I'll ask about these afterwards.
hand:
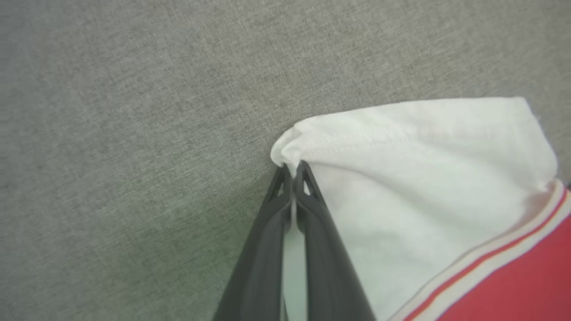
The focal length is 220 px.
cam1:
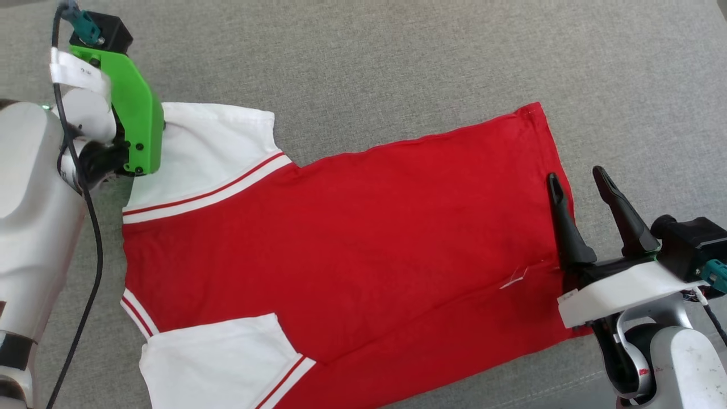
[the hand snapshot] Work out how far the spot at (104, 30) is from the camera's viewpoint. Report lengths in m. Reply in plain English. From the look of it, the spot at (104, 30) is 0.090 m from the camera.
